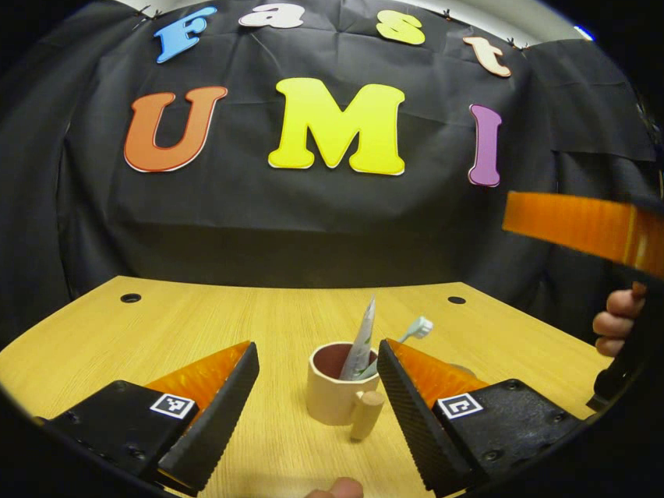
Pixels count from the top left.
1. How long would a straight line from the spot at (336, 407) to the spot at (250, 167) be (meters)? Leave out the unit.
0.555
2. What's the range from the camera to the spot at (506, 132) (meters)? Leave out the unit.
0.600
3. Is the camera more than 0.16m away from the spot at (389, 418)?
yes
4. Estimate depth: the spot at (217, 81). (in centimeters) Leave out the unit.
46.6
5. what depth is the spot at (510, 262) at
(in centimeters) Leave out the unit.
72.0
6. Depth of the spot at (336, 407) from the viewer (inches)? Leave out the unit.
7.7
